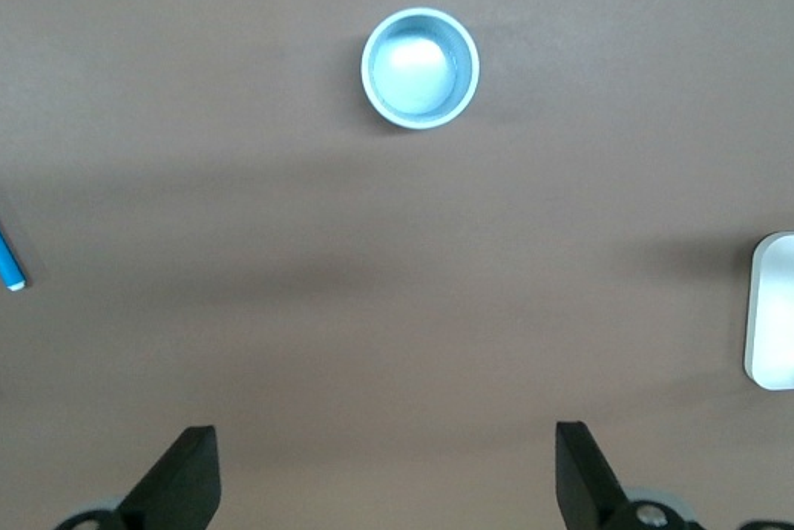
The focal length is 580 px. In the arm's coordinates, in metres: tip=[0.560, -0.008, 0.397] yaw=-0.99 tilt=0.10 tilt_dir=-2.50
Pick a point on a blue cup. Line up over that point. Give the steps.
Blue cup: at (419, 69)
Where the gripper would land: (406, 200)
Error right in the image: about 0.014 m
Error up in the image: about 0.122 m
Image right, in the arm's axes = (cos(yaw), sin(yaw)) = (cos(-0.99), sin(-0.99)) = (0.549, -0.836)
Image up, in the arm's axes = (-sin(yaw), cos(yaw)) = (0.836, 0.549)
Move = error right * image right + error up * image up = 0.014 * (0.549, -0.836) + 0.122 * (0.836, 0.549) = (0.110, 0.055) m
New position = tip + move = (0.560, -0.008) + (0.110, 0.055) = (0.670, 0.047) m
Length of the move = sqrt(0.110^2 + 0.055^2) = 0.123 m
Lined up before moving (within 0.02 m)? 0.123 >= 0.02, so no
